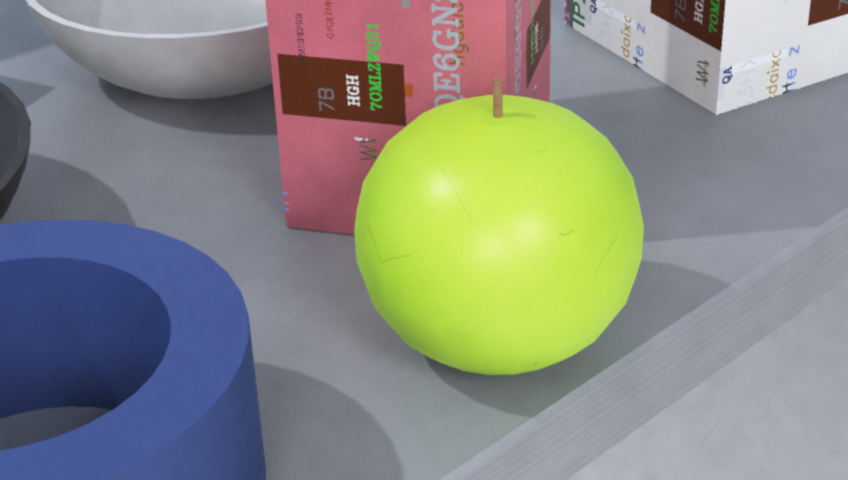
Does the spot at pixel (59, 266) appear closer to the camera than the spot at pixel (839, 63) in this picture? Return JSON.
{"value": true}

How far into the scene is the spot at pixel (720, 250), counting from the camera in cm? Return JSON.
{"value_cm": 45.9}

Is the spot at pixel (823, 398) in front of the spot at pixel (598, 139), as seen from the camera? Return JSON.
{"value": false}

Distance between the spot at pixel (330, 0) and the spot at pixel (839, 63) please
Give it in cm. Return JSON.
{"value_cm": 21.9}

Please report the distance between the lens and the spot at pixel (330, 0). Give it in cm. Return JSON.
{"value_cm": 43.0}

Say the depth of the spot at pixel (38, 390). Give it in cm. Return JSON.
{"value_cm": 39.9}

